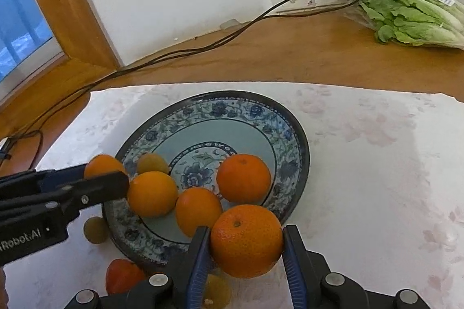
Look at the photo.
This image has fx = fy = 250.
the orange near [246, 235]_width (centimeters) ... 3
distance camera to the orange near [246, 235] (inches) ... 4
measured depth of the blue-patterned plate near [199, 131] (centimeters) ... 23
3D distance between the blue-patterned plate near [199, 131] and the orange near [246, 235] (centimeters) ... 15
